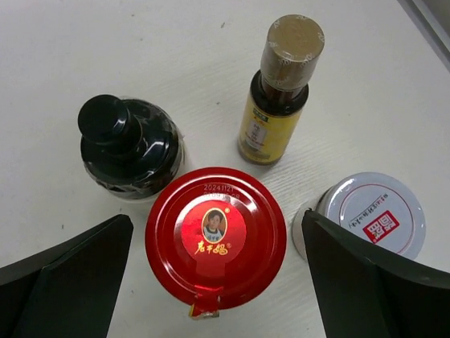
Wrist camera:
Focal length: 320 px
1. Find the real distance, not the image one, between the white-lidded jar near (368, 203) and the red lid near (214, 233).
Approximately 10.2 cm.
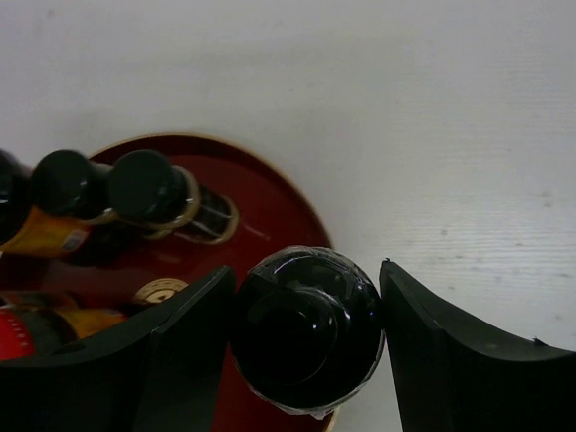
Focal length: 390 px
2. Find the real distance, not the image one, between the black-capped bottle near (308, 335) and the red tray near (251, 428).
Approximately 21.9 cm.
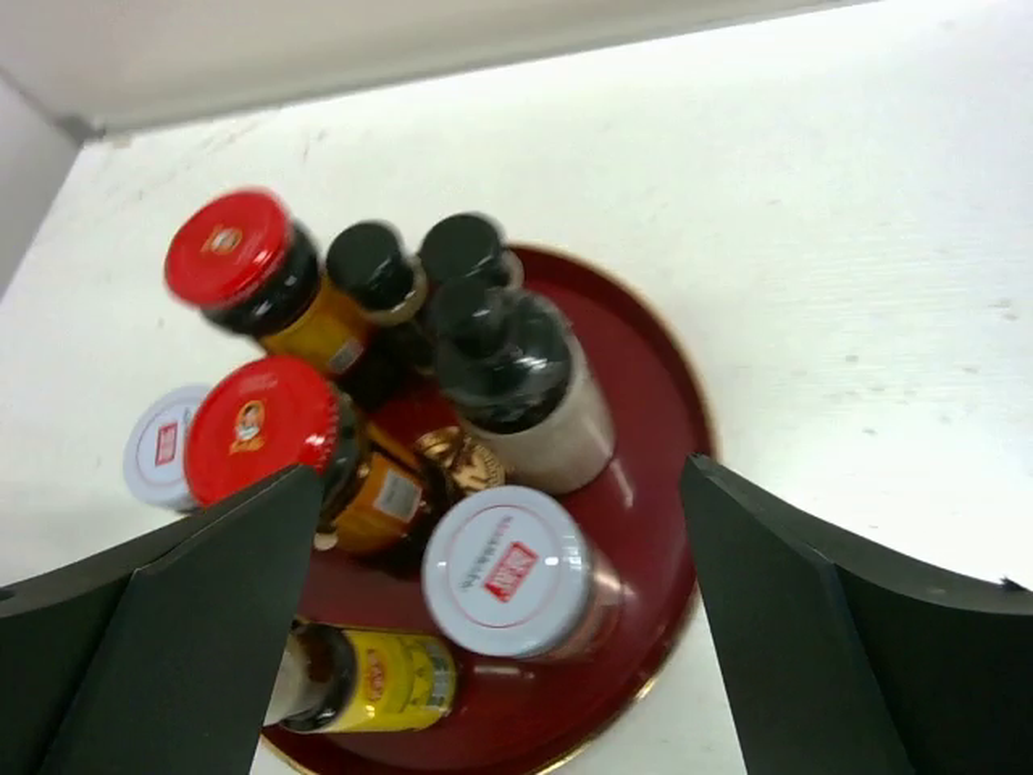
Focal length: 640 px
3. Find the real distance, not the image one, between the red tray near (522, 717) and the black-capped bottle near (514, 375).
Approximately 16.7 cm.
